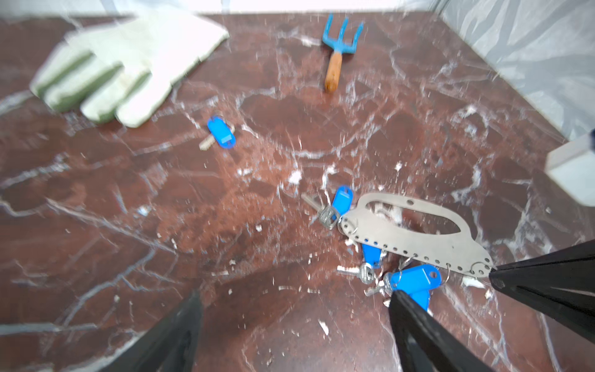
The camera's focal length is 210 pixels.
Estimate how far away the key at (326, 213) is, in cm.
24.9
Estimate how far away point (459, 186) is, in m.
0.31
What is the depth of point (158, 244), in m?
0.21
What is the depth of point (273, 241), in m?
0.23
